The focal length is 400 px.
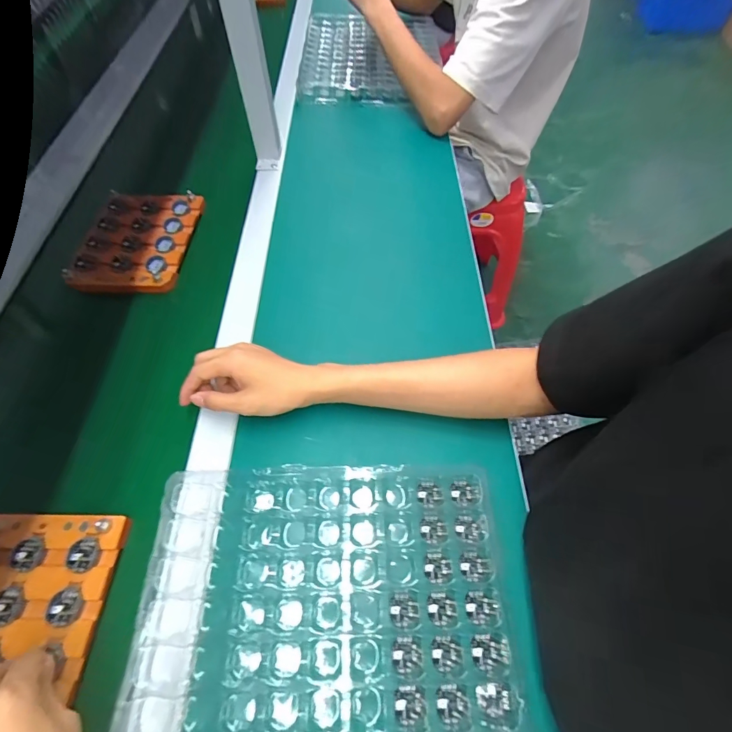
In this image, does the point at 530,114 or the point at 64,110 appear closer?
the point at 530,114

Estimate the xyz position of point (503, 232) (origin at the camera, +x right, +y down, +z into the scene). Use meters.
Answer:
(0.366, -0.357, 1.055)

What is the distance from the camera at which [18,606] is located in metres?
0.334

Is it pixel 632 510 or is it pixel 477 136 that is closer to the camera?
pixel 632 510

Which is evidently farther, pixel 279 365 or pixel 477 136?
pixel 477 136

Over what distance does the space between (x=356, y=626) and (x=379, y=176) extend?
76.7cm

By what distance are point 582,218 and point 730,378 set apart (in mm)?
1689

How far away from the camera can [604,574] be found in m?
0.242

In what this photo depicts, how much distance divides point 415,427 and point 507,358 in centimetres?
11.8

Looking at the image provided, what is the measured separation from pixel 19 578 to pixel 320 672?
0.273 meters

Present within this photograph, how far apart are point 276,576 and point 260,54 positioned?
2.105 feet

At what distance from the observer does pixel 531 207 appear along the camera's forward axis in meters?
1.578

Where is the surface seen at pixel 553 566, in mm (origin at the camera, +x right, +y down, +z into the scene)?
(144, 153, 303)

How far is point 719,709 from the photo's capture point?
0.532 ft

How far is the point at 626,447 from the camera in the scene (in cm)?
25.0

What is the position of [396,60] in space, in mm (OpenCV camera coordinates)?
(53, -529, 685)

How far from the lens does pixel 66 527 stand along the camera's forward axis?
36.8 centimetres

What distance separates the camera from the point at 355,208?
861mm

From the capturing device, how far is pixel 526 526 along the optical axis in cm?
36.4

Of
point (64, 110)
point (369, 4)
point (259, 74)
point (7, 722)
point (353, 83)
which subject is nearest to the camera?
point (7, 722)

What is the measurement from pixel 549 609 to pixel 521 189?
974mm

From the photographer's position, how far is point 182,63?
0.875 metres

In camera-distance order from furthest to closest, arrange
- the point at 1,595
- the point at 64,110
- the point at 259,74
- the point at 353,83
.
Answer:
the point at 64,110
the point at 353,83
the point at 259,74
the point at 1,595
